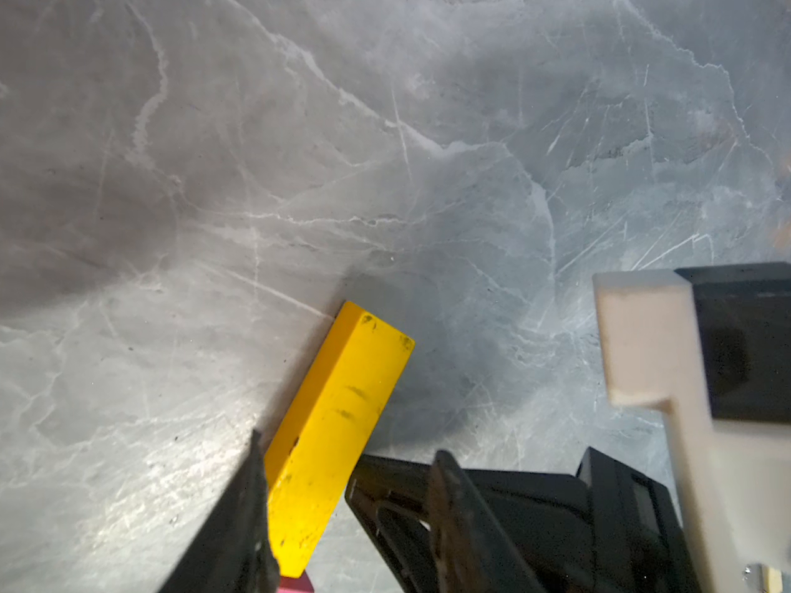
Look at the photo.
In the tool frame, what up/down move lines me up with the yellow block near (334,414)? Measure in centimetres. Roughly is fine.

In gripper coordinates, the vertical correction needed to align with the yellow block near (334,414) is 3 cm down.

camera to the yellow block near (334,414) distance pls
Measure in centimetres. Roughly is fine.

The yellow block near (334,414) sits about 15 cm away.

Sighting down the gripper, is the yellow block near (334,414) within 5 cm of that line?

yes

